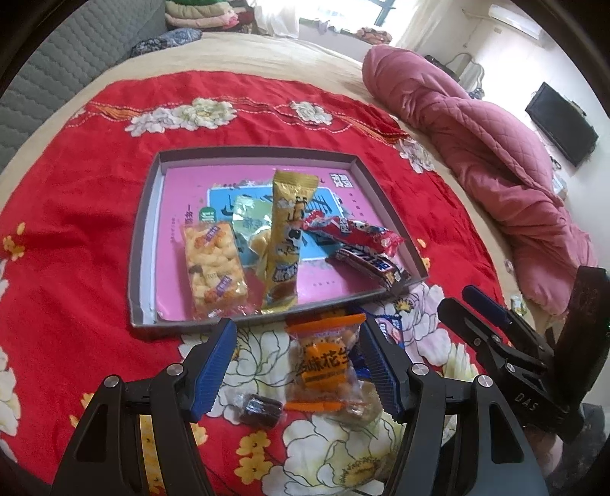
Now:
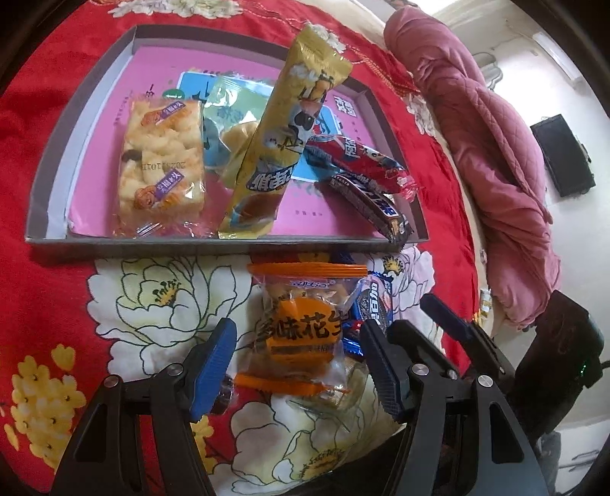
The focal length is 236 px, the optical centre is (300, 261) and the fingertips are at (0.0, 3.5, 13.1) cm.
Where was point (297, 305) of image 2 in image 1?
[317, 348]
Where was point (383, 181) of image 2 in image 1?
[373, 245]
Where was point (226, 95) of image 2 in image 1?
[245, 210]
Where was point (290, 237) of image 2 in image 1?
[310, 304]
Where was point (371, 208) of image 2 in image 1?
[368, 268]
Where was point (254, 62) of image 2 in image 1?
[260, 165]
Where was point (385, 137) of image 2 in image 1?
[379, 199]
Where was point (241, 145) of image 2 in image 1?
[264, 249]
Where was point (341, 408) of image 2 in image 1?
[365, 419]
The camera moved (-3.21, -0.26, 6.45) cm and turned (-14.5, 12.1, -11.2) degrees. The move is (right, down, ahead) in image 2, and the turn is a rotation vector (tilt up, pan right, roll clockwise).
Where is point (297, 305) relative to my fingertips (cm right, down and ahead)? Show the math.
In image 1: (317, 348)
Lens distortion: small
Corrected for the turn = (317, 348) rotated by (14.5, -12.1, 11.2) degrees = (257, 282)
Parallax in x = 257 - 297 = -40 px
Pixels from centre = 257 - 300 = -43 px
Depth = (focal length · move right - pixels from centre · move ahead) / parallax = (236 · (-3.21) - (-43) · 6.45) / (-40) = (-757.56 - (-277.35)) / (-40) = -480.21 / (-40) = 12.0 cm
Right of the camera = (x - centre x) · depth / focal length = (297 - 300) · 12.0 / 236 = -0.2 cm
Down from the camera = (y - centre y) · depth / focal length = (305 - 261) · 12.0 / 236 = 2.2 cm
From the fingertips = (right, down, depth) - fingertips = (-0.2, 2.2, 12.0) - (0.0, 3.5, 13.1) = (-0.2, -1.3, -1.1) cm
Is that point where the fingertips would close? maybe
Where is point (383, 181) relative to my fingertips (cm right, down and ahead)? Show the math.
In image 1: (373, 245)
Lens distortion: too large to triangulate
Depth by eye ≈ 16.7 cm
Right of the camera ≈ 6.5 cm
Down from the camera ≈ -6.2 cm
From the fingertips = (right, down, depth) - fingertips = (6.5, -6.2, 16.7) - (0.0, 3.5, 13.1) = (6.5, -9.7, 3.6) cm
Is that point where the fingertips would close? no
